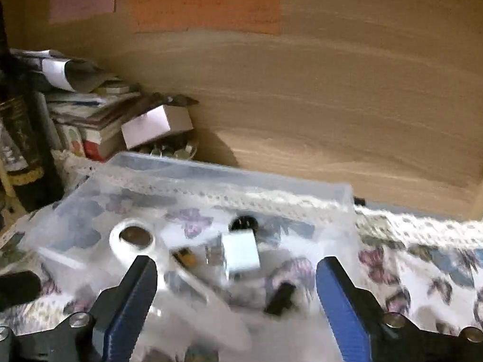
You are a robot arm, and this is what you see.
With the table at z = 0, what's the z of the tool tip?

11.7 cm

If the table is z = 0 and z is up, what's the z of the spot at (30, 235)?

0.0 cm

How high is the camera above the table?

22.4 cm

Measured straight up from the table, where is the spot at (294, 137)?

5.3 cm

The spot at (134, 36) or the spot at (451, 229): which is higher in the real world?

the spot at (134, 36)

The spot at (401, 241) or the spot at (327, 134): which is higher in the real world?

the spot at (327, 134)

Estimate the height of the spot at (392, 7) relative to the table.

24.4 cm

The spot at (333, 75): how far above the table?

14.5 cm

